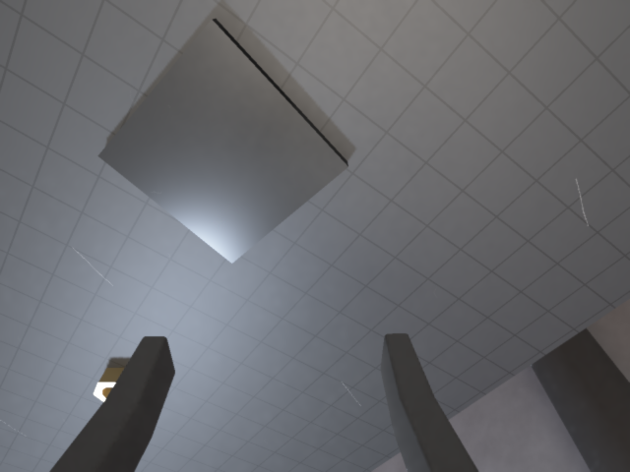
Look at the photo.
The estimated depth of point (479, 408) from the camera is 0.63 metres.
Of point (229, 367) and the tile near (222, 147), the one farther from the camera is point (229, 367).
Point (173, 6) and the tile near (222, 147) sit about 0.06 metres from each other.
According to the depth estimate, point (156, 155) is 0.20 metres from the camera.
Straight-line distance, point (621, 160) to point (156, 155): 0.24 metres.
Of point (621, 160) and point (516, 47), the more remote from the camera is point (621, 160).
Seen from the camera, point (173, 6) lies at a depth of 0.17 metres.
